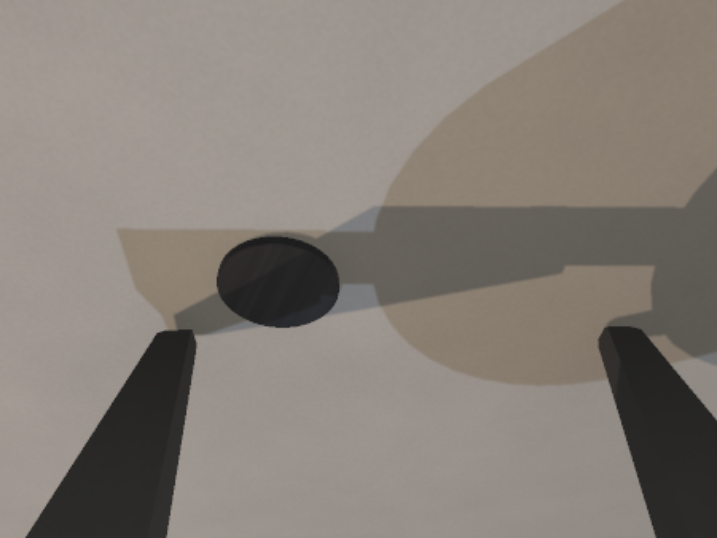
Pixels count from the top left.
Find which of the point at [75, 475] and the point at [435, 537] lies farther from the camera.
the point at [435, 537]
Is the point at [469, 374] nearer to the camera than the tray near [380, 131], or the other way round?
the tray near [380, 131]
What's the range from the camera to the point at [43, 260]? Roughly is fine.
9 centimeters
am i right that the coin near [278, 282] is further from camera than the point at [300, 51]
Reply YES or NO.
YES
Camera-to-point at [666, 489] range? Roughly is fine.
9 centimeters
Could you estimate how far the point at [101, 46] is from the camera? Roughly is fine.
7 centimeters
Work out how far the tray near [380, 131] is from the coin near [278, 282]. Roughly is fine.
3 centimeters
how far between the point at [43, 260] and the point at [101, 46]
Roughly is fine.
4 centimeters
